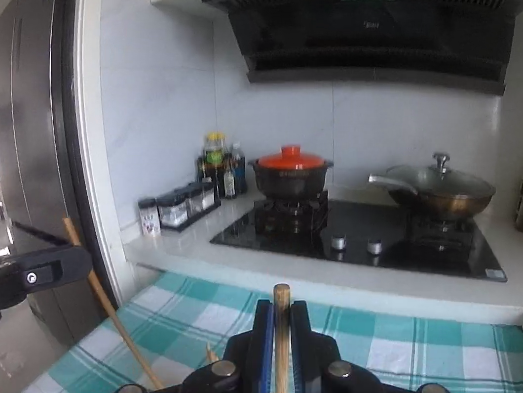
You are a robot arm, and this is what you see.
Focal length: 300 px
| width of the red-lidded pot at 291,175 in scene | 20.3 centimeters |
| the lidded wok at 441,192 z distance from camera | 61.7 centimeters |
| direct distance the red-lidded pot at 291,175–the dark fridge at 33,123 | 88.4 centimeters |
